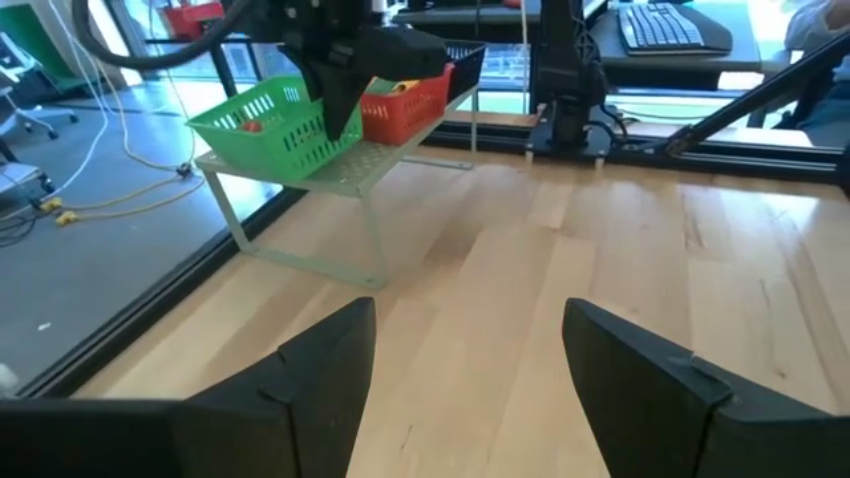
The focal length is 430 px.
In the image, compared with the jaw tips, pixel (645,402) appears lower.
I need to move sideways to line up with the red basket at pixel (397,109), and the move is 4.3 cm to the left.
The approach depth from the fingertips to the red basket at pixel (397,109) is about 35.3 cm.
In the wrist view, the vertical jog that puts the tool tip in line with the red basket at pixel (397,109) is 3.4 cm up.
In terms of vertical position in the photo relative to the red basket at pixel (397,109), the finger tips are further down.
